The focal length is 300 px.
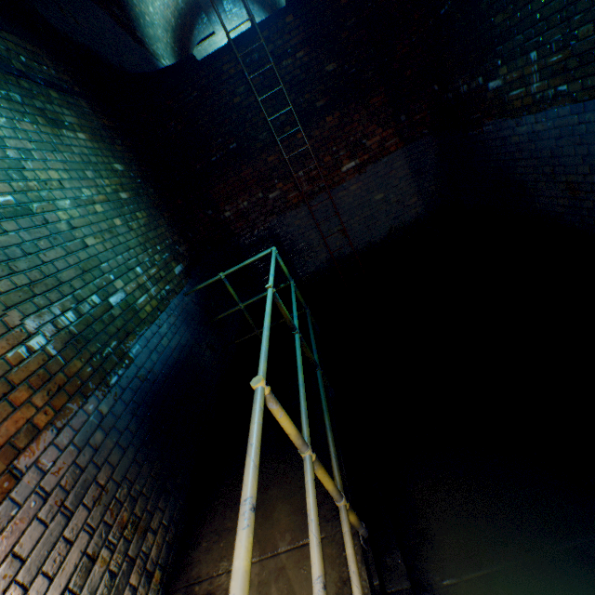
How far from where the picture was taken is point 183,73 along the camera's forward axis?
4.79 meters

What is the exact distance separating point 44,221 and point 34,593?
2425 millimetres

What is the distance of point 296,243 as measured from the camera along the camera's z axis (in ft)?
19.6

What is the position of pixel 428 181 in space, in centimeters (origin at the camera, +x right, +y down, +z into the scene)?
(242, -214, 551)

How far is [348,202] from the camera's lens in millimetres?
5703

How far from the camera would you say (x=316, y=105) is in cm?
506

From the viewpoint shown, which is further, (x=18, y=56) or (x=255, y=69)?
(x=255, y=69)

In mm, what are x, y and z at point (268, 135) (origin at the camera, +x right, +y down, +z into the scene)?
(-512, -2835, 5199)

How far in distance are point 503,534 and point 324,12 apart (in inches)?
264

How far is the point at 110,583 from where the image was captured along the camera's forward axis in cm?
173

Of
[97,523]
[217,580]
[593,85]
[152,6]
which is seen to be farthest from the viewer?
[152,6]

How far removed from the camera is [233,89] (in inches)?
194

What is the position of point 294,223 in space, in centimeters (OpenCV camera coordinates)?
(-6, -145, 582)

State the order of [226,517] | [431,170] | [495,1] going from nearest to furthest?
[226,517] → [495,1] → [431,170]

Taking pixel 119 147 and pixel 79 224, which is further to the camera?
pixel 119 147

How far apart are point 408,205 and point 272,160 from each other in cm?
273

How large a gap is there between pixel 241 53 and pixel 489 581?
22.4 ft

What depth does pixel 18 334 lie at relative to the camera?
1.81 metres

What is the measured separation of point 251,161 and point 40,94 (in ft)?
9.58

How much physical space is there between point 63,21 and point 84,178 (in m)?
3.25

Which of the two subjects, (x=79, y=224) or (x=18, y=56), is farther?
(x=18, y=56)

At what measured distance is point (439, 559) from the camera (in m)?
2.29

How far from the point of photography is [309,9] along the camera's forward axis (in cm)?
457
